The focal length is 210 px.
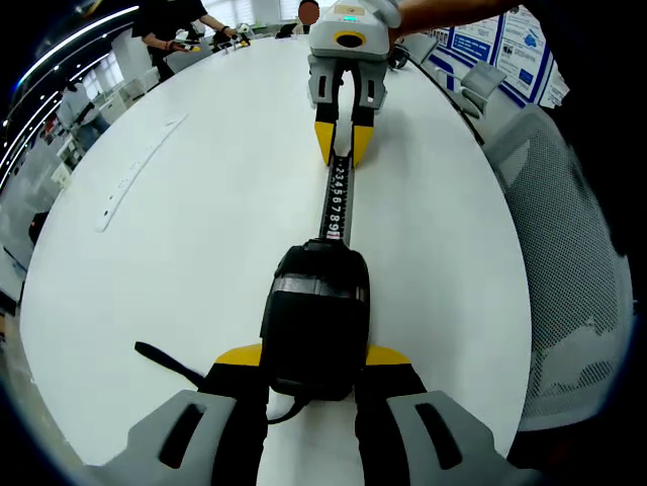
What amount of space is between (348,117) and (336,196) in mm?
181

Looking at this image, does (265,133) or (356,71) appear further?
(265,133)

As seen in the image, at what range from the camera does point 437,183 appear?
0.228 meters

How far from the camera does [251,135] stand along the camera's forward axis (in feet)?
0.903

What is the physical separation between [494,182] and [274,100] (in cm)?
41.3

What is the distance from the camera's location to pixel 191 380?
13.1 centimetres

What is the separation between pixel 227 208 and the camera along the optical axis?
0.695 ft

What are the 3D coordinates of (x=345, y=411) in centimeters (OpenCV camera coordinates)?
(2.0, 12.5, 12.6)

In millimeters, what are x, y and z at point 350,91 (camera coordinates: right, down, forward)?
(65, -317, 350)

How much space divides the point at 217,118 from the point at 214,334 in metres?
0.362

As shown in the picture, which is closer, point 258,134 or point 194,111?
point 258,134

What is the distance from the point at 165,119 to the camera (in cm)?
35.4

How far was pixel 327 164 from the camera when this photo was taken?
0.743 feet

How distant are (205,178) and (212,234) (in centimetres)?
9.1

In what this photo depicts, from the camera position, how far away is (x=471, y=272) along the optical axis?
17.7 cm

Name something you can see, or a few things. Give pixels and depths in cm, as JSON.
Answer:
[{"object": "black case", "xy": [315, 314], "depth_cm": 7.6}]

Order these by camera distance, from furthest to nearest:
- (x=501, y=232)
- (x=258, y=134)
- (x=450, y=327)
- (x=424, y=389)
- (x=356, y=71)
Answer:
(x=258, y=134) → (x=501, y=232) → (x=356, y=71) → (x=450, y=327) → (x=424, y=389)

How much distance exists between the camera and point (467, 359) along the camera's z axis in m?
0.140
